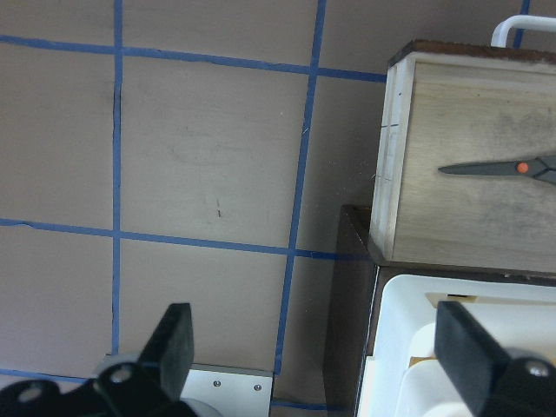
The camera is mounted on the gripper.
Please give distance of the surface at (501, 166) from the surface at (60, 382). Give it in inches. 26 in.
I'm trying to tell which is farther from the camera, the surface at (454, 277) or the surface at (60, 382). The surface at (60, 382).
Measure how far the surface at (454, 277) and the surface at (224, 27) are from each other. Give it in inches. 15 in.
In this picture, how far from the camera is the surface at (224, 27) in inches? 19 in.
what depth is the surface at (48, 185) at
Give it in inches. 21 in.
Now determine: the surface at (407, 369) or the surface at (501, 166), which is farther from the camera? The surface at (501, 166).
